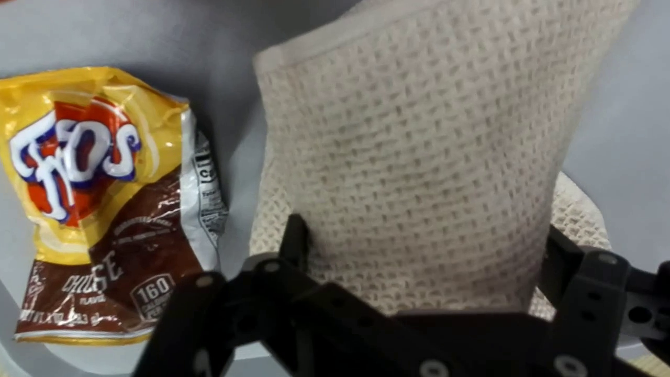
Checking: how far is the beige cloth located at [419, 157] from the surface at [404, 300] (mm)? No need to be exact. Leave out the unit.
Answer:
50
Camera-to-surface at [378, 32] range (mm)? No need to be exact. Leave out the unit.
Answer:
105
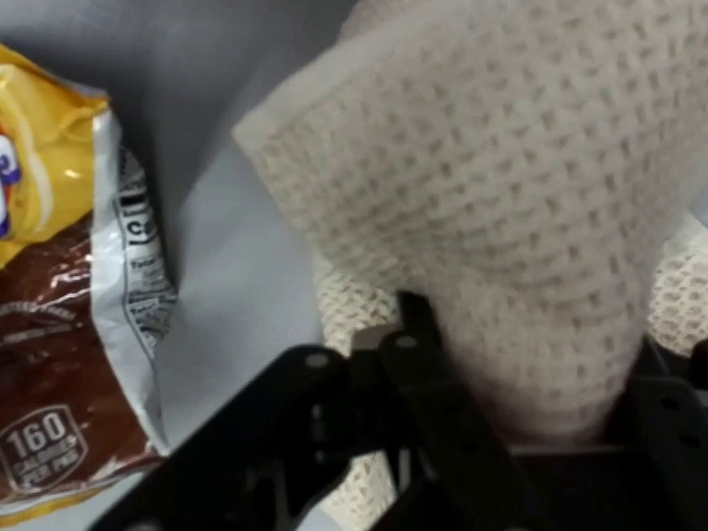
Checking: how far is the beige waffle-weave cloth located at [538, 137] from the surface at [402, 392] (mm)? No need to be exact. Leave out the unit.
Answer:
50
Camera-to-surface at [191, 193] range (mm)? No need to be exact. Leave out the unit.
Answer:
172
